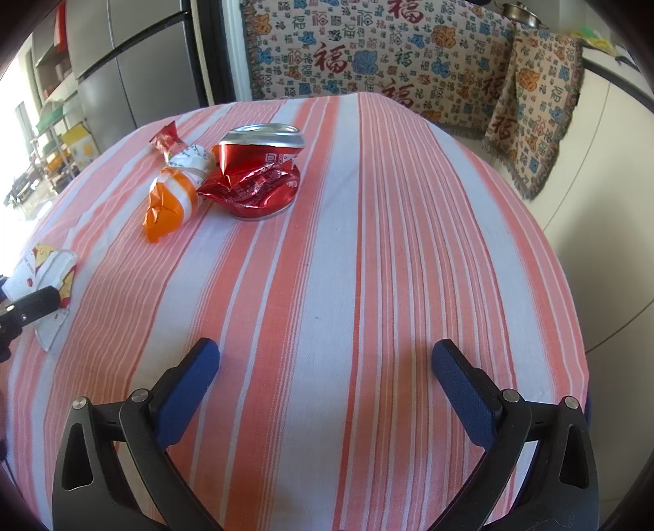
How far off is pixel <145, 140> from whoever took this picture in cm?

27.6 cm

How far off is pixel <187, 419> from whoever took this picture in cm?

6.7 cm

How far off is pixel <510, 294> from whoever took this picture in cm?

11.1 cm

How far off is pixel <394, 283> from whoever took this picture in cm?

12.3 cm

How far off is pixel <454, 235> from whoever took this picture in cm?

13.8 cm

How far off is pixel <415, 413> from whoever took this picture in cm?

8.6 cm

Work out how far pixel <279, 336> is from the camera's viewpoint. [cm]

10.9 cm

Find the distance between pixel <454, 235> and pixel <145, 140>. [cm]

42.3 cm

